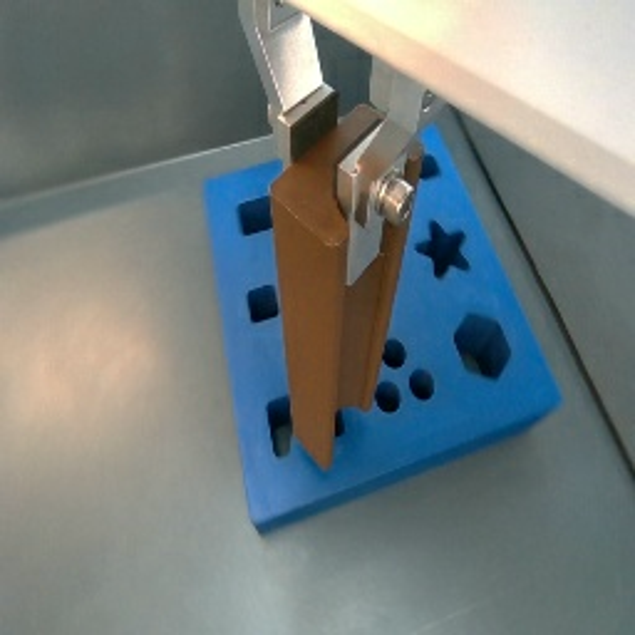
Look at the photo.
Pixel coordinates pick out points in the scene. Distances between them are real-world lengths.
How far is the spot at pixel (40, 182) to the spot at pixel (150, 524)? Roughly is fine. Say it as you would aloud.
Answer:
Thirty centimetres.
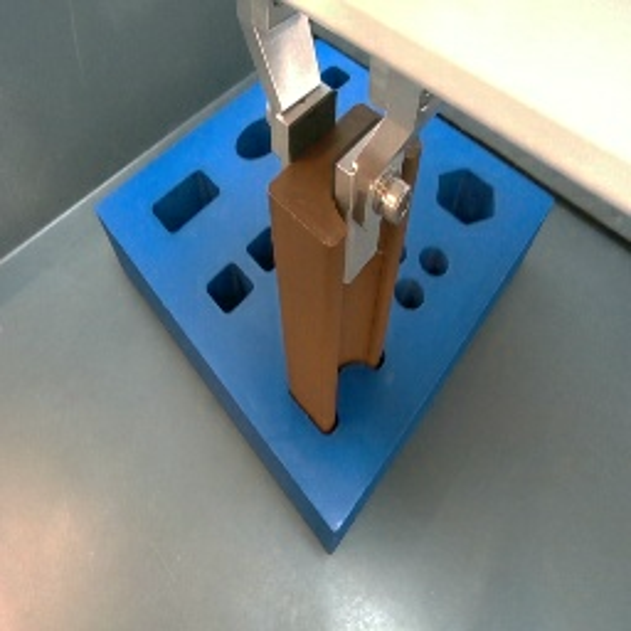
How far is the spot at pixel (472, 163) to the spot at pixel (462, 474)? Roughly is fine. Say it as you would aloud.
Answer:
Seventeen centimetres.
